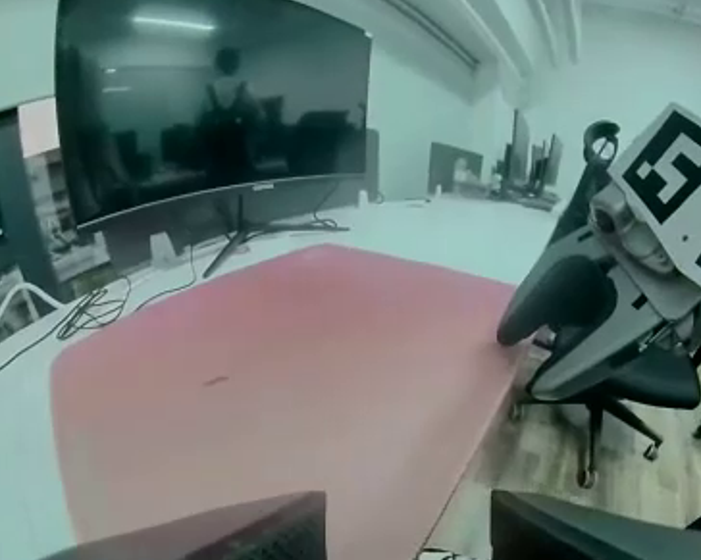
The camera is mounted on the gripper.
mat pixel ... (x=282, y=385)
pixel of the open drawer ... Not in frame.
